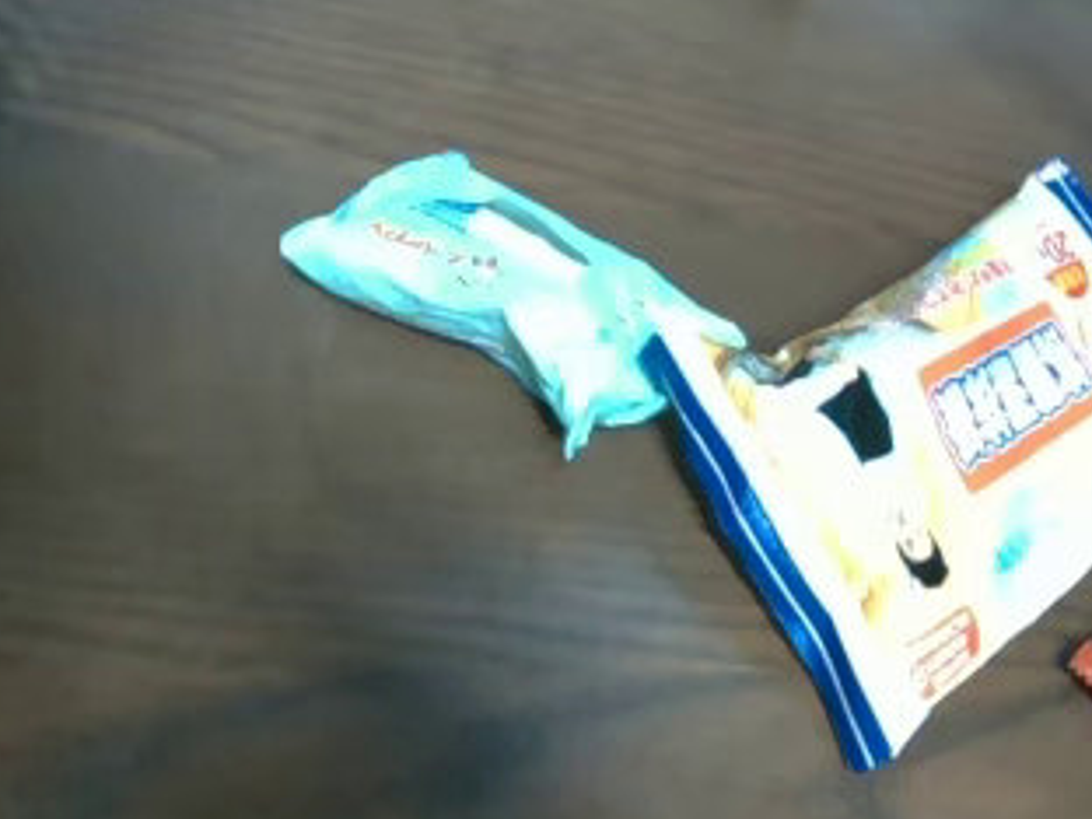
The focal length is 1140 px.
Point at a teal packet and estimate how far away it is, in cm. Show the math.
Position in the image: (442, 246)
Edge pixels: (361, 191), (664, 399)
Span in the image = √((664 − 361)² + (399 − 191)²) = 368 px
True span ≈ 11.4 cm
Distance from the camera = focal length × true span ÷ span in the image = 1140 × 11.4 ÷ 368 = 35.3 cm
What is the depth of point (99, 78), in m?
0.373
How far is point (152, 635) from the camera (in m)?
0.286
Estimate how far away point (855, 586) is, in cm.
31.7
